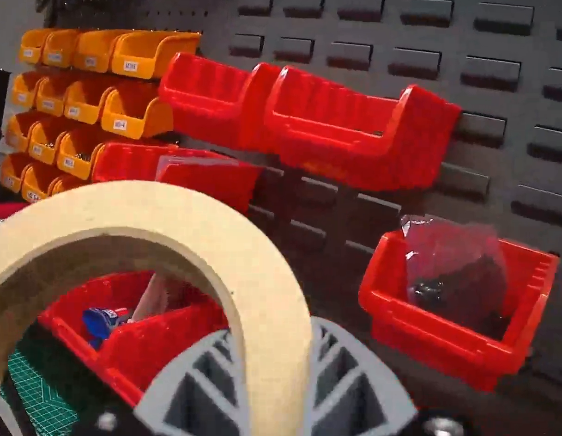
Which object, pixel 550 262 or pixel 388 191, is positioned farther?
pixel 388 191

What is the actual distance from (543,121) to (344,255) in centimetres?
22.7

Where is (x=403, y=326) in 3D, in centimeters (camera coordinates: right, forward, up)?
(7.5, 27.2, -6.6)

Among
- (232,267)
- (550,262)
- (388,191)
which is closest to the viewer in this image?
(232,267)

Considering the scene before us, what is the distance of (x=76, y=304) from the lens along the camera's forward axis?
48.6 cm

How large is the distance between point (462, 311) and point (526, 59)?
0.745 feet

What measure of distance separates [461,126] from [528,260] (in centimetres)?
13.2

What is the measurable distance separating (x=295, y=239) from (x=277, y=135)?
0.203 metres

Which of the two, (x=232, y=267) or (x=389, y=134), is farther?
(x=389, y=134)

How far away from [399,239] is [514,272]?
0.141m

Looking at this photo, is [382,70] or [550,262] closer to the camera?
[550,262]

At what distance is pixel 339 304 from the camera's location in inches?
18.97

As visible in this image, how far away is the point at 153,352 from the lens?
0.452 meters

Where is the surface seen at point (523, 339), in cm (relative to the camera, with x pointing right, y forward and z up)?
(13.2, 23.5, -6.6)

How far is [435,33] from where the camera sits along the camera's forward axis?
41.5cm

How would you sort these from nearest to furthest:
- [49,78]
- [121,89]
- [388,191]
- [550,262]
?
[550,262], [388,191], [121,89], [49,78]

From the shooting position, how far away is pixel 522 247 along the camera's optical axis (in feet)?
1.211

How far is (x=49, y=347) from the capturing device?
2.027 feet

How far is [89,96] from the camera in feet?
2.173

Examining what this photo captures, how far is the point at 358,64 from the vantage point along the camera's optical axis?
0.462 meters

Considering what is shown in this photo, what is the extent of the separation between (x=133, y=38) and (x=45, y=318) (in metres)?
0.375

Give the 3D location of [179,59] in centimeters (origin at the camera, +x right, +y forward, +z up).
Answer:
(-9.3, 40.3, 14.6)

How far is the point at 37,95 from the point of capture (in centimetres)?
70.1
